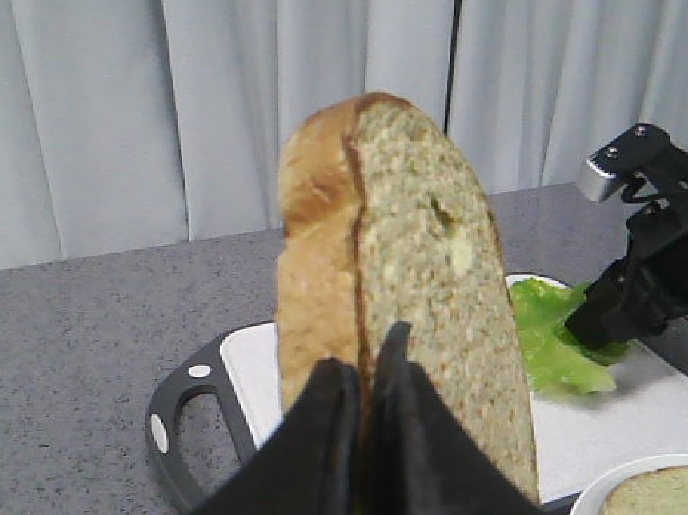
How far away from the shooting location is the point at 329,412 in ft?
0.329

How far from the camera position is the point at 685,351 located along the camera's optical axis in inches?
21.62

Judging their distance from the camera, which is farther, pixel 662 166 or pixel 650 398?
pixel 650 398

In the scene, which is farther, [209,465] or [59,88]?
[59,88]

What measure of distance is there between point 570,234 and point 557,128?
156mm

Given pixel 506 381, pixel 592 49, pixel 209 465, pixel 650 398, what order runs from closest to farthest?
pixel 506 381 < pixel 209 465 < pixel 650 398 < pixel 592 49

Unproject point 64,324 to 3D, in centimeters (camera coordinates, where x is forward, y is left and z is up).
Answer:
(58.4, 21.9, -5.3)

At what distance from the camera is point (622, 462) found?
43.3 centimetres

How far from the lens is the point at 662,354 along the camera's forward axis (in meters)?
0.545

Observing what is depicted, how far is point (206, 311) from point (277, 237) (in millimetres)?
151

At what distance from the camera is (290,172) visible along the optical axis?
14.8cm

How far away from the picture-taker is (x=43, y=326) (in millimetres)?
584

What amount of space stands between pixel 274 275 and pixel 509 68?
1.152ft

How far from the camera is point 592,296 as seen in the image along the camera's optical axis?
50.4 cm

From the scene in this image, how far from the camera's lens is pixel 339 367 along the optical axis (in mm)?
118

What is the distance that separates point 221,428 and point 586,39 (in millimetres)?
579

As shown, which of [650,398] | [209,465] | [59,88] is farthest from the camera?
[59,88]

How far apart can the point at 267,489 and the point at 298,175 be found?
8.0 centimetres

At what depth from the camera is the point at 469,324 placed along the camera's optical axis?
0.562ft

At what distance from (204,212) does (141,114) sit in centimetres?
11.2

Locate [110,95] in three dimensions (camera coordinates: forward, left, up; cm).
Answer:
(63.4, 20.0, 13.9)

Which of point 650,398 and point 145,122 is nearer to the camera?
point 650,398

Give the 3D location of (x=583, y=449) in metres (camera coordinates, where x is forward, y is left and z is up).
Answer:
(0.444, -0.147, -0.118)
